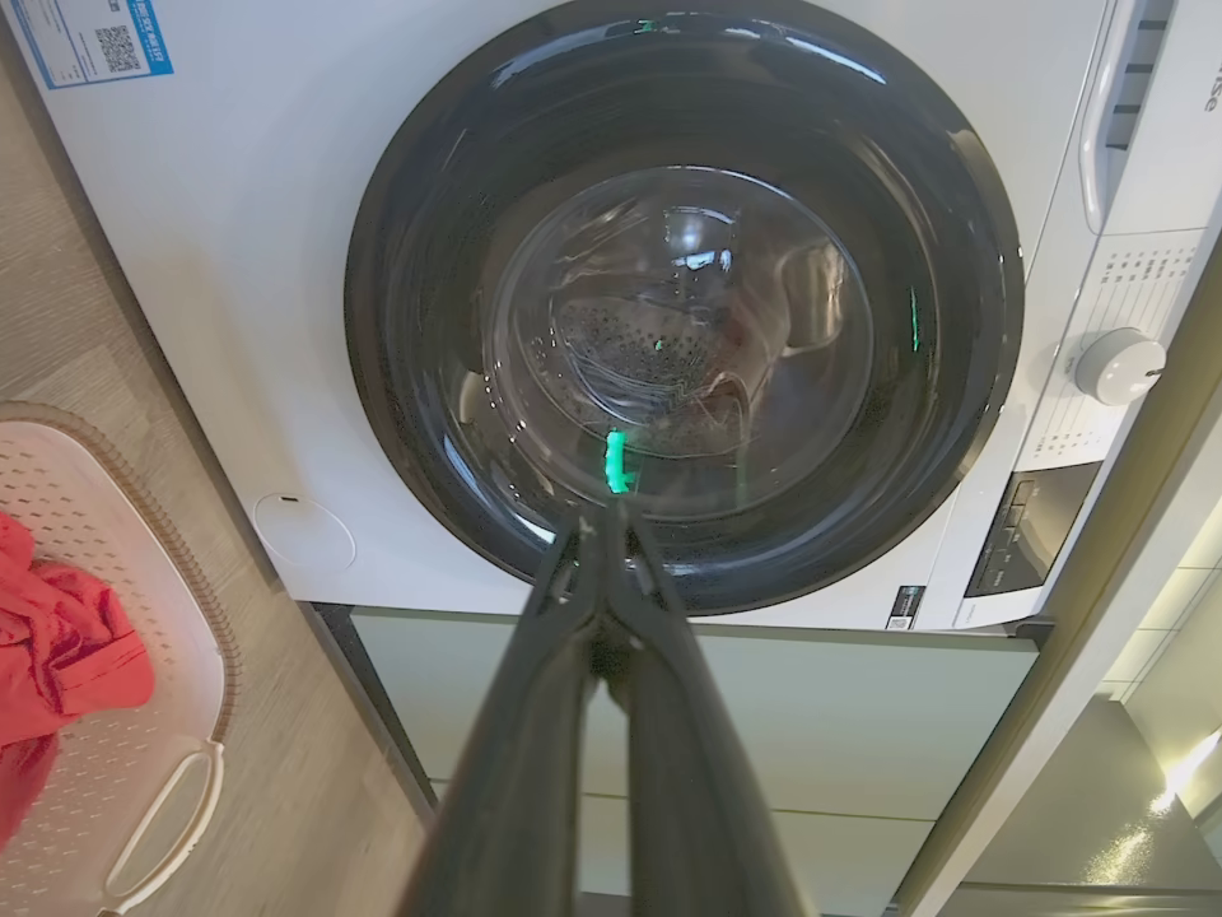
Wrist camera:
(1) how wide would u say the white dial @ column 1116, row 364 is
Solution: A grasp on the white dial @ column 1116, row 364 requires a jaw opening of about 0.049 m.
